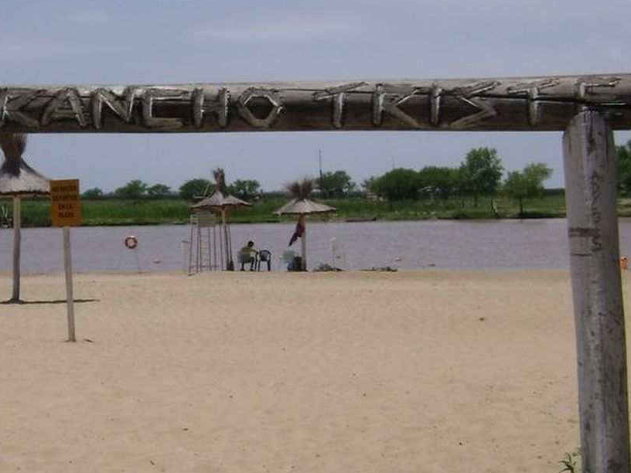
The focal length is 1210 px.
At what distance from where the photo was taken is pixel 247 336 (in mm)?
15123

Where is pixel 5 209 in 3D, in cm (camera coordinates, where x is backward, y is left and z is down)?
(-7602, 1957, -173)

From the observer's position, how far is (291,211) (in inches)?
1363

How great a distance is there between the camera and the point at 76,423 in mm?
9600

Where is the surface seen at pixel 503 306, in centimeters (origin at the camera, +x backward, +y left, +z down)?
(-1880, -289, 107)

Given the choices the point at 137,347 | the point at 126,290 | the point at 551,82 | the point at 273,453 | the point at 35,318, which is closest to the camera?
the point at 551,82

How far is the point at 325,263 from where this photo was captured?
108 ft

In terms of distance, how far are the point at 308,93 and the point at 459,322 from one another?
434 inches

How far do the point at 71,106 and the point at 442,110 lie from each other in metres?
1.81

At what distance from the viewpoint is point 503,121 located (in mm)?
5825

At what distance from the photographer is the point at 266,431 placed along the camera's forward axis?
30.3 feet

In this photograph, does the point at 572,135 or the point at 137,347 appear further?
the point at 137,347

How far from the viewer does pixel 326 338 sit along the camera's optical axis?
48.8 feet

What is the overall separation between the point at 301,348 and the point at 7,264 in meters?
32.1

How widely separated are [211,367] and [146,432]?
10.7ft

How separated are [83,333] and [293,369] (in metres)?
4.57

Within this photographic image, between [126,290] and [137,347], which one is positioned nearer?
[137,347]

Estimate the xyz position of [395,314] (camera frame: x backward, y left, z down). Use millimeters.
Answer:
(-17757, -1163, 1140)

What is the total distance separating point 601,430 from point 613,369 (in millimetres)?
292

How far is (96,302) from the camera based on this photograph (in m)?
20.7

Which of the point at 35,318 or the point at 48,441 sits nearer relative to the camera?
the point at 48,441

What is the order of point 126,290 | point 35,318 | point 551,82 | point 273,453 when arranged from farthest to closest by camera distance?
point 126,290 > point 35,318 > point 273,453 > point 551,82

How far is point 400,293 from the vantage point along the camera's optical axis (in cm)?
2178
